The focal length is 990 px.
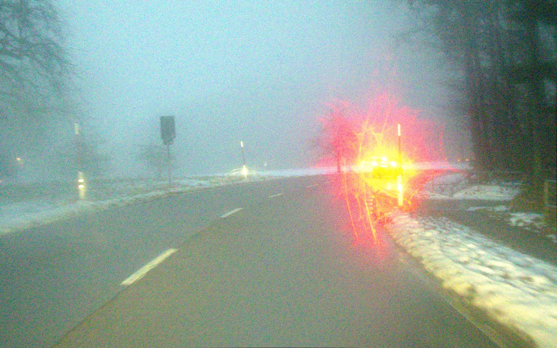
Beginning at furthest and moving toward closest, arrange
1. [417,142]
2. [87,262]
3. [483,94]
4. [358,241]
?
[483,94] > [417,142] > [358,241] > [87,262]

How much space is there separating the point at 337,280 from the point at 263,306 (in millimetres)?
2277

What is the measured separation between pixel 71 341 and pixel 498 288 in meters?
4.69

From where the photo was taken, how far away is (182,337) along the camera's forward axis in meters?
8.41

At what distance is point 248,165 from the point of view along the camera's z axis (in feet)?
180

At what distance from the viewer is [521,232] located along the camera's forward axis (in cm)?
1919

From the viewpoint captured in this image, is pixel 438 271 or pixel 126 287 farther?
pixel 438 271

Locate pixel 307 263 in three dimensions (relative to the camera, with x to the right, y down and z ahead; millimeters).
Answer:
(436, 1297, 13953)

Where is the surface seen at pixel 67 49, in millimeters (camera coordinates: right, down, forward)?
(-8244, -4734, 39208)

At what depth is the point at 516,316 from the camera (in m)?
8.95

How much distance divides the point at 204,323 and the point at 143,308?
3.63 ft

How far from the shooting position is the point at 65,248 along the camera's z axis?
16.1 m

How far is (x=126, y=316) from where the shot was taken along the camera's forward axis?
9.30 m

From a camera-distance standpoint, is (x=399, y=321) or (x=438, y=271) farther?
(x=438, y=271)

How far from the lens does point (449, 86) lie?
1622 inches

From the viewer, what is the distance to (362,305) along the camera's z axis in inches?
397

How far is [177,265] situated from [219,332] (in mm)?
5030

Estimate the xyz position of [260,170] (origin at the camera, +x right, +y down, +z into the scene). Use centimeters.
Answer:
(-89, -2, 5505)

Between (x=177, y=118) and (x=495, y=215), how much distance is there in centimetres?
1744

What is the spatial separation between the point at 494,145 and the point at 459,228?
95.1ft

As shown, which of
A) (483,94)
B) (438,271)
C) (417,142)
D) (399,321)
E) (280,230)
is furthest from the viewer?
(483,94)

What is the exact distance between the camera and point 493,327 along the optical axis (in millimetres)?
8943

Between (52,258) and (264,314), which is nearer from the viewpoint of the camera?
(264,314)
